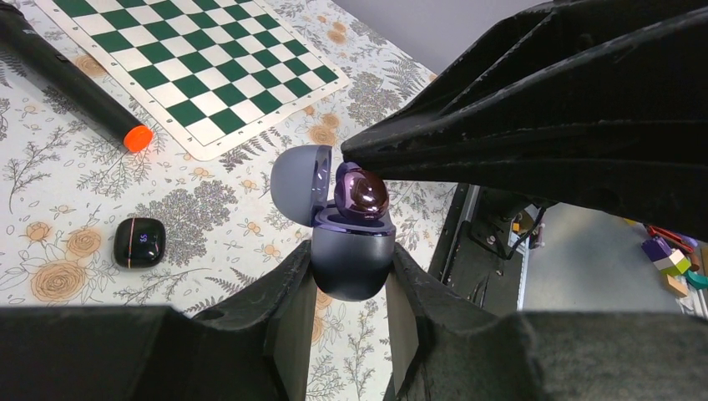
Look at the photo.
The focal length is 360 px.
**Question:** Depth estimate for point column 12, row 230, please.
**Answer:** 33.3 centimeters

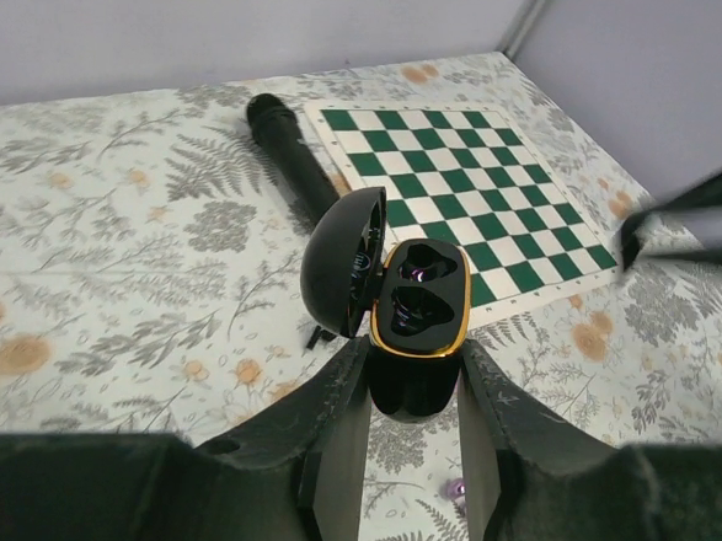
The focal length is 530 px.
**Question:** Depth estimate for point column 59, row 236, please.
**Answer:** 43.0 centimeters

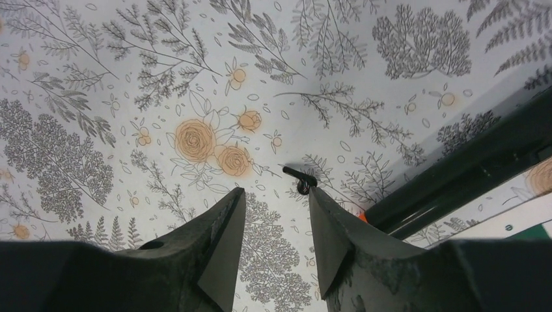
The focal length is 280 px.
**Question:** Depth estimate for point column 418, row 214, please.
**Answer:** 20.2 centimeters

